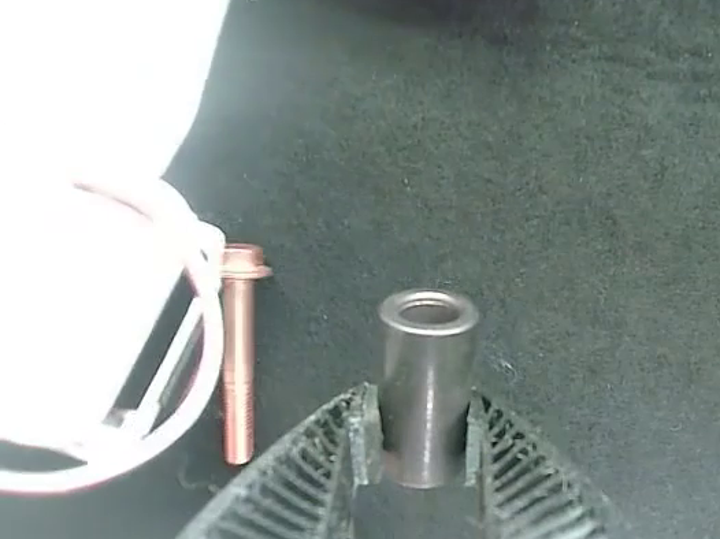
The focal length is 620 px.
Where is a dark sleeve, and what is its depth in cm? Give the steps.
Position in the image: (427, 382)
Edge pixels: (381, 388), (470, 388)
Apparent size = 470 − 381 = 89 px
Actual size ≈ 1.8 cm
Depth = focal length × actual size ÷ apparent size = 620 × 1.8 ÷ 89 = 12.5 cm
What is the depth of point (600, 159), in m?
0.217
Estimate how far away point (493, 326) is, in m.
0.224
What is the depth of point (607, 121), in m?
0.215
